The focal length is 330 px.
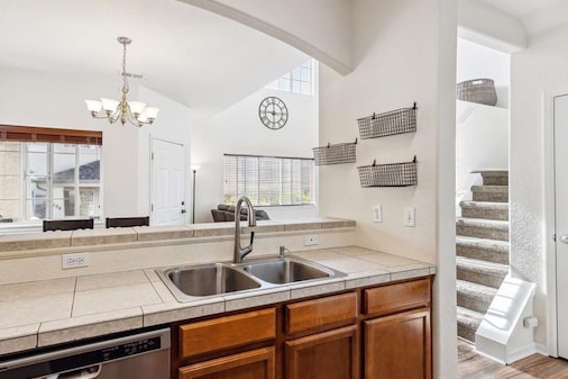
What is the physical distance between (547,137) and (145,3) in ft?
11.0

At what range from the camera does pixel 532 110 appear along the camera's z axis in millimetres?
2841

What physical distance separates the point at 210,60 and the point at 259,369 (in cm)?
347

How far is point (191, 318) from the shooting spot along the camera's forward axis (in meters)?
1.17

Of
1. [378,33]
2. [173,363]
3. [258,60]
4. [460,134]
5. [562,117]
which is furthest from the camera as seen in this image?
[460,134]

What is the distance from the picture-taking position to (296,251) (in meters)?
2.13

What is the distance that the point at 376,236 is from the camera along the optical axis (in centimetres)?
222

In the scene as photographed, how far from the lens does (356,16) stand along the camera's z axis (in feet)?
7.89

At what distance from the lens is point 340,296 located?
60.2 inches

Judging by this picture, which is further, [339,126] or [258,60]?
[258,60]

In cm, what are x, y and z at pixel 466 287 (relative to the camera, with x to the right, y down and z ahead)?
(165, 89, 313)

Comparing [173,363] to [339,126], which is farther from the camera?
[339,126]

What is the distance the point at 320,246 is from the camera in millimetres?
2235

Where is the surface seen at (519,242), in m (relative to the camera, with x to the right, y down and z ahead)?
(1.94, 0.44, 2.91)

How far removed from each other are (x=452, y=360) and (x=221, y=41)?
3.28 m

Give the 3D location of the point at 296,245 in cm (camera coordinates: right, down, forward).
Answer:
(8, 37, 214)

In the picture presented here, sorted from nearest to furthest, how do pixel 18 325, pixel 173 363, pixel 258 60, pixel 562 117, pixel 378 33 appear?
1. pixel 18 325
2. pixel 173 363
3. pixel 378 33
4. pixel 562 117
5. pixel 258 60

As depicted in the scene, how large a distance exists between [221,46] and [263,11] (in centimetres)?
165

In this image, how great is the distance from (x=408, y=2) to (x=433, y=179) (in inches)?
41.9

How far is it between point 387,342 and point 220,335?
2.98 ft

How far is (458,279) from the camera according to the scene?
333 cm

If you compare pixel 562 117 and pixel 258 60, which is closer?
pixel 562 117

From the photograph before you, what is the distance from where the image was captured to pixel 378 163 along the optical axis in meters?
2.18
